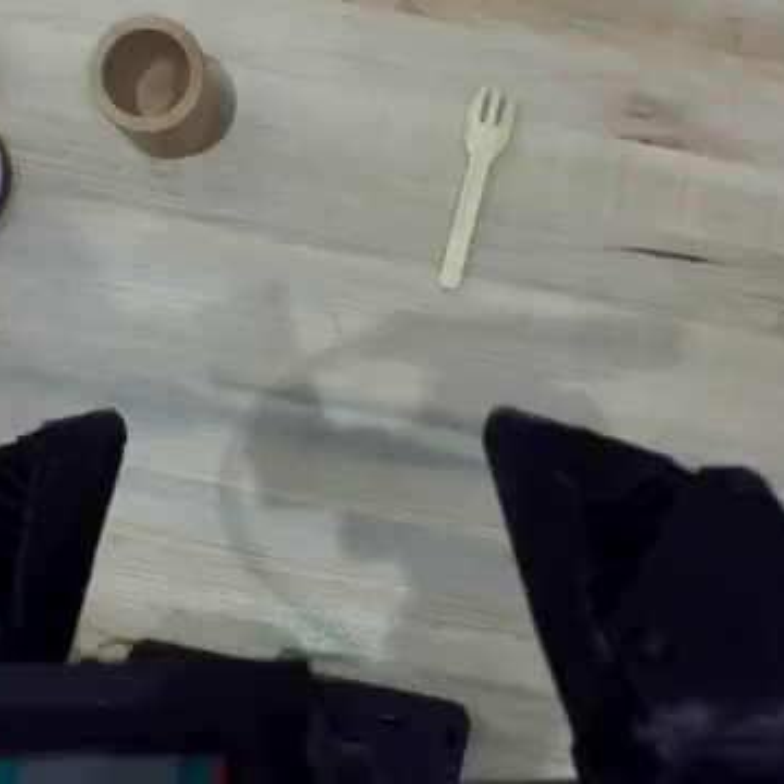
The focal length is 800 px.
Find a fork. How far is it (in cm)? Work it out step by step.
Pixel: (491, 118)
Edge pixels: (457, 286), (496, 89)
Span in pixels = sqrt((496 - 457)^2 + (286 - 89)^2) = 201 px
True span ≈ 11.1 cm
Distance from the camera = focal length * true span / span in pixels = 800 * 11.1 / 201 = 44.2 cm
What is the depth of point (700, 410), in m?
0.451
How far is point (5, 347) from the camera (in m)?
0.460
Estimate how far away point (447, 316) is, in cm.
45.2
